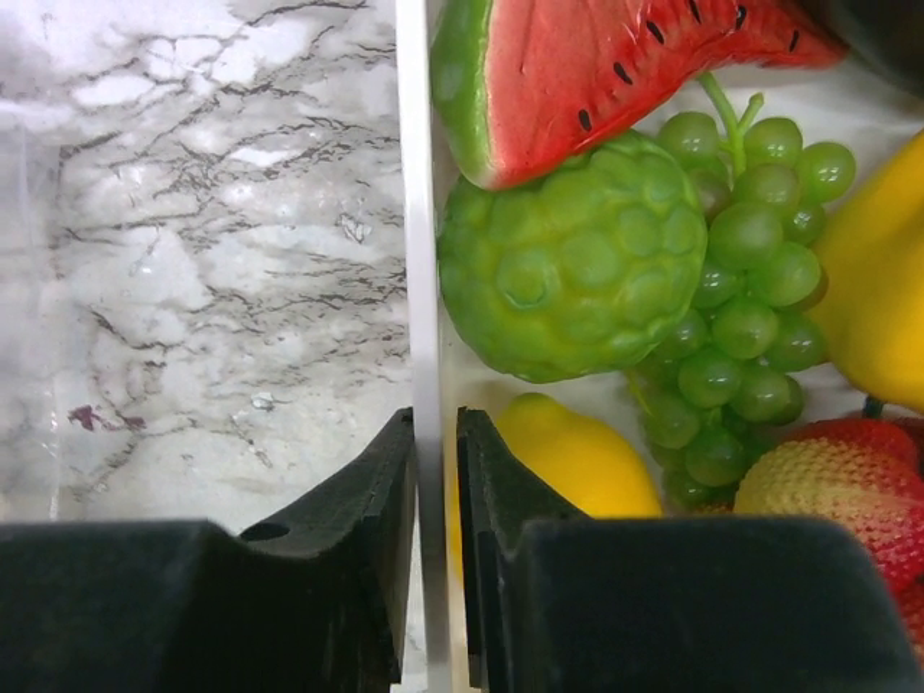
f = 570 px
On which side, left or right, of the fingers is the bumpy green fruit at (x=569, y=259)? Return JSON. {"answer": "right"}
